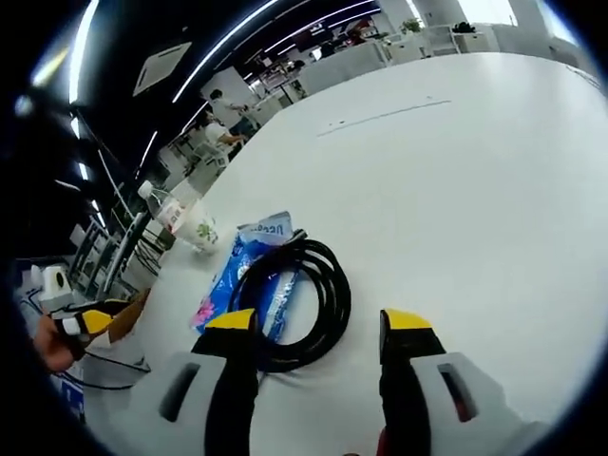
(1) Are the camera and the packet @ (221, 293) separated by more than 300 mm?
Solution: No
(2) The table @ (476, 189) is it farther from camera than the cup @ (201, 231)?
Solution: No
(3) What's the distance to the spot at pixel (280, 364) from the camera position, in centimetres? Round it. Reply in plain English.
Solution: The spot at pixel (280, 364) has a depth from the camera of 12 cm.
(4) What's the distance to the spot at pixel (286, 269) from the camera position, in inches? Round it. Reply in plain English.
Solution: Looking through the camera, the spot at pixel (286, 269) is about 7 in away.
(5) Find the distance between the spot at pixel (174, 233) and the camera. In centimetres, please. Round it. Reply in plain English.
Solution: The camera is separated from the spot at pixel (174, 233) by 26 cm.
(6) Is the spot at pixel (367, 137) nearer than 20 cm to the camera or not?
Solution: No
